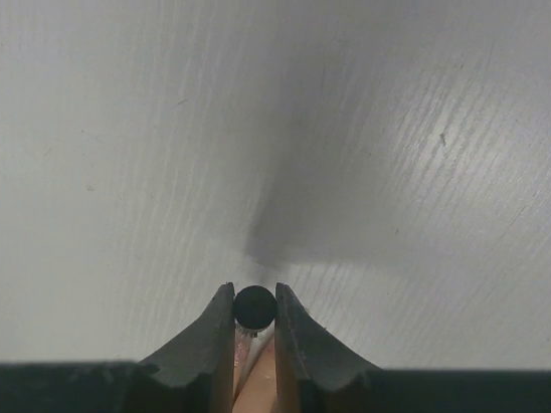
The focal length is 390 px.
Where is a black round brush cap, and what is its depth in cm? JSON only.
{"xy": [254, 302], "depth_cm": 13.0}
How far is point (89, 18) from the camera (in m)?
0.14
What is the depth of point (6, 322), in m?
0.22
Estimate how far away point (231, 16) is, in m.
0.13
